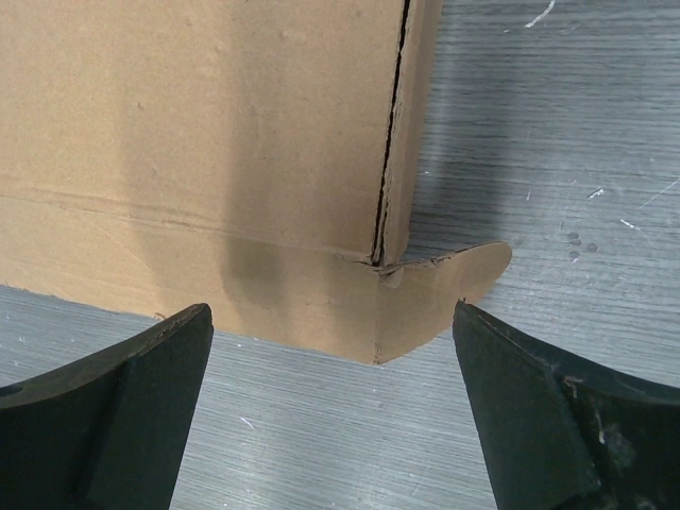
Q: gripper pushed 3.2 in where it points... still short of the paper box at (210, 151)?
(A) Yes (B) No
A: B
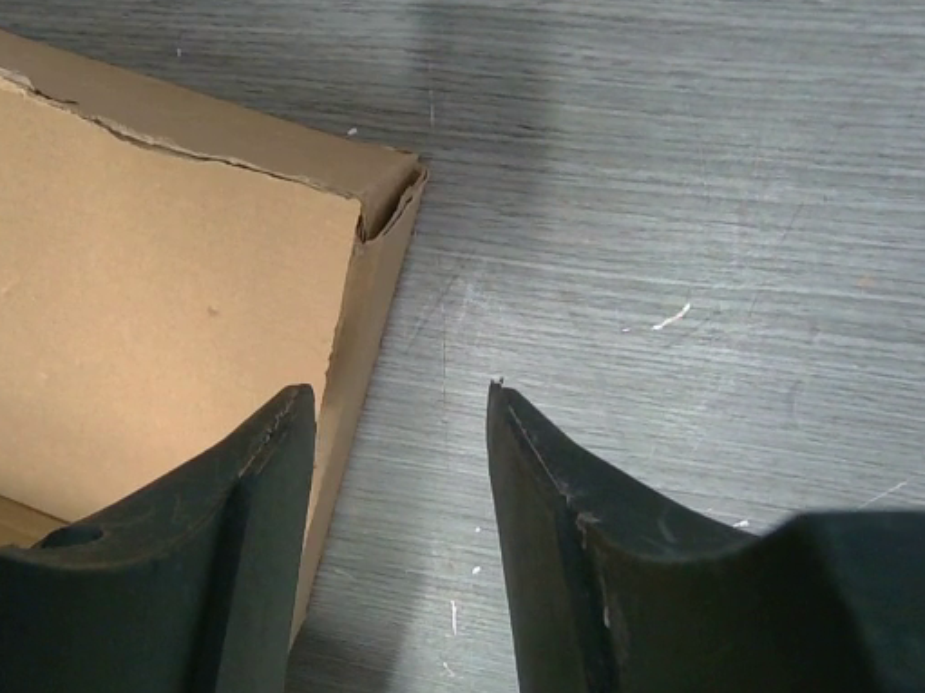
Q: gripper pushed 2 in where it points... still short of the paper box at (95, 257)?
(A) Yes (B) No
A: A
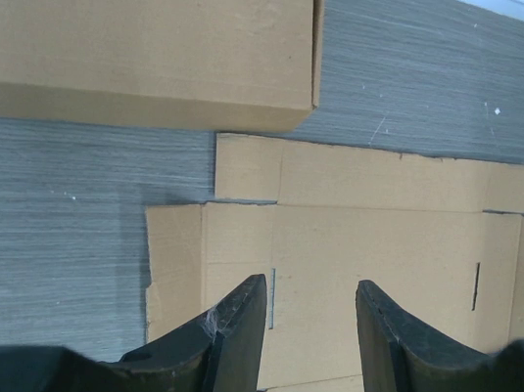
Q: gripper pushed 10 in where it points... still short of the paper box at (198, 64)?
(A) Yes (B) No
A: B
